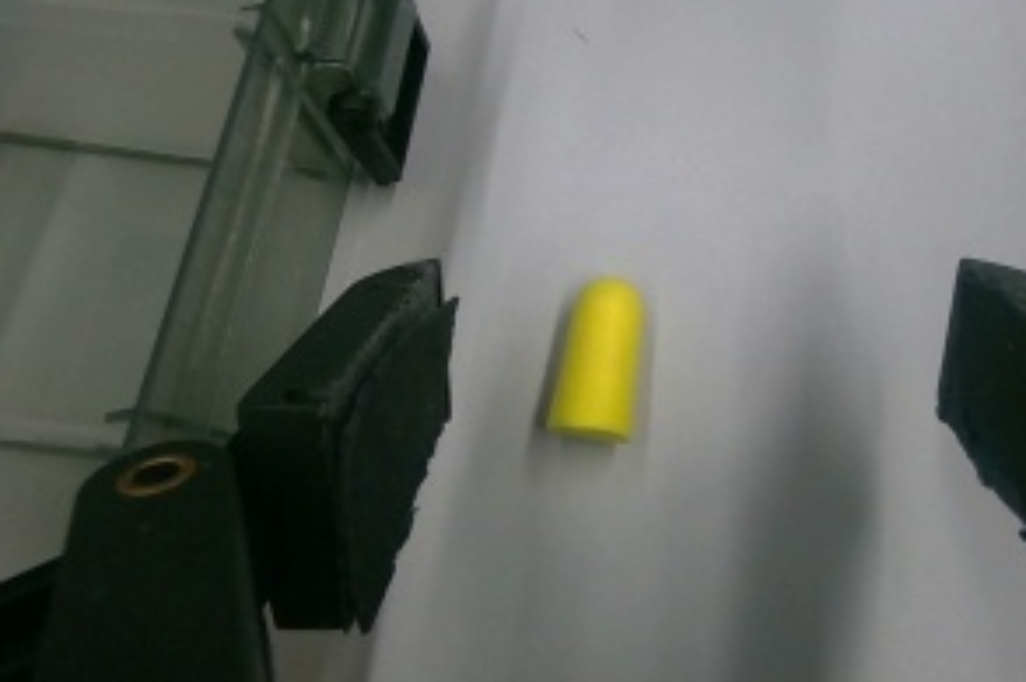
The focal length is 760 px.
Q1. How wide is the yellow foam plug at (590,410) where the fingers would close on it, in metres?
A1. Roughly 0.01 metres.

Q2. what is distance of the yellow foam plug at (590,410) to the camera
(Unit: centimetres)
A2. Maybe 11 centimetres.

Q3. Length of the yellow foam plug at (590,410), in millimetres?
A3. Roughly 24 millimetres.

